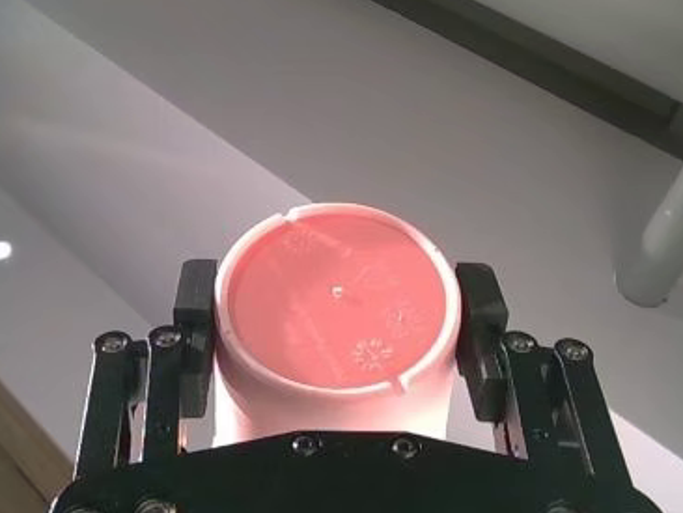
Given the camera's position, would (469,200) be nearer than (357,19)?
Yes

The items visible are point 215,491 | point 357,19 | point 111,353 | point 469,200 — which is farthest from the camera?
point 357,19

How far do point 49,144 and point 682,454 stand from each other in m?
0.959

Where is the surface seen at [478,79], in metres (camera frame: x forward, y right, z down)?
(0.932, 0.173, -0.226)

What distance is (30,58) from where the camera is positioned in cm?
101.5

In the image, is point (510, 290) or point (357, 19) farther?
point (357, 19)

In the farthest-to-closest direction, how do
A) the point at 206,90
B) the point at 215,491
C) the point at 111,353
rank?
the point at 206,90, the point at 111,353, the point at 215,491

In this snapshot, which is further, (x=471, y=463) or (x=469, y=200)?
(x=469, y=200)

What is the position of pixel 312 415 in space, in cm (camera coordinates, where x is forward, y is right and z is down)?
(14.8, -0.6, 3.1)

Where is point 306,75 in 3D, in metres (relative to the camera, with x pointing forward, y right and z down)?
(0.893, -0.043, -0.224)

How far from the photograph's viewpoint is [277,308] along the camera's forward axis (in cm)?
15.7

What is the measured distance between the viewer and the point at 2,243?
4.379ft

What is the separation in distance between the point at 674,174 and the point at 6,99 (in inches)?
38.91

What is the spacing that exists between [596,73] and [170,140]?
53.9 cm

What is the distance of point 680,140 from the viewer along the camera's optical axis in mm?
888

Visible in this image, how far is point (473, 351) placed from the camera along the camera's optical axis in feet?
0.529

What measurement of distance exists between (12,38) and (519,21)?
70.9 cm

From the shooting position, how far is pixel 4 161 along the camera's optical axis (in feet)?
4.323

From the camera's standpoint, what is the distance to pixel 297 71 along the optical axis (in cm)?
89.8

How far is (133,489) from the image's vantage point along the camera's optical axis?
0.109 m

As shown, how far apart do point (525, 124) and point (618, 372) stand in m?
0.343

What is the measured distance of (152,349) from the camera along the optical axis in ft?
0.472

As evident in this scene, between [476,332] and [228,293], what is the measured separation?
0.054 m
